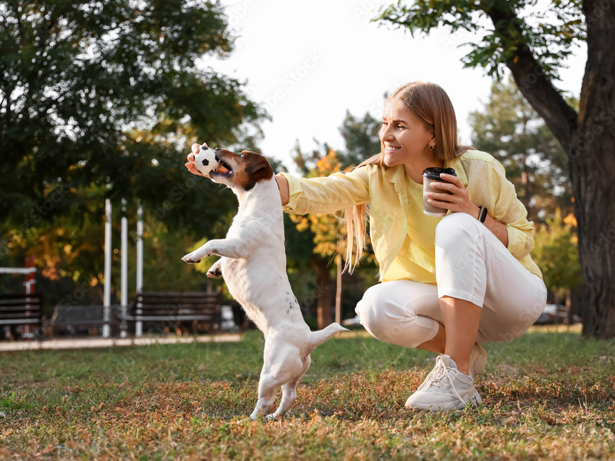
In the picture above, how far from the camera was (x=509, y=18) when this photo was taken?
7740mm

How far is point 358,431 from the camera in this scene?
2.42 m

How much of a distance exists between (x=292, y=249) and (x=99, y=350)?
1229 cm

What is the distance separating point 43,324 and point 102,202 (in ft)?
11.9

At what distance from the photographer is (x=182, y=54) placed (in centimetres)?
1002

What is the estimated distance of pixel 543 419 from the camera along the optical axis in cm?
263

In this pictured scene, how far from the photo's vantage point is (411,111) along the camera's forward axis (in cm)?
320

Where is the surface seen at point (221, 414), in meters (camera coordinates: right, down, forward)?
(-0.44, 0.96, 3.12)

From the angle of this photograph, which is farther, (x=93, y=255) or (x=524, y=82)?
(x=93, y=255)

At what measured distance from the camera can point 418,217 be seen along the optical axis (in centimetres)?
352

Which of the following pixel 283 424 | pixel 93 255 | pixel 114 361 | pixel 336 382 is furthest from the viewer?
pixel 93 255

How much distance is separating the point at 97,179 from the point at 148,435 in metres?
7.66

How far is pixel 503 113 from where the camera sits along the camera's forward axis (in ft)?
120

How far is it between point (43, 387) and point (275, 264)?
2740 mm

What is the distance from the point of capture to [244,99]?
1110 centimetres

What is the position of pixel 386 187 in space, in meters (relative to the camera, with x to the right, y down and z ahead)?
(0.47, -0.25, 3.52)

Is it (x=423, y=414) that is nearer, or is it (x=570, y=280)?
(x=423, y=414)

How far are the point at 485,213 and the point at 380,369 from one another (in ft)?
6.59

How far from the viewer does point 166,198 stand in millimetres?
9611

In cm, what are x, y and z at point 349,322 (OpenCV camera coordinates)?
(219, 476, 3096)

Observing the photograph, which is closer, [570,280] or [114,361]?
[114,361]

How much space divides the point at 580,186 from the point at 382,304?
19.5ft

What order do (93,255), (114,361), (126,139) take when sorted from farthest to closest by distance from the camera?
(93,255)
(126,139)
(114,361)
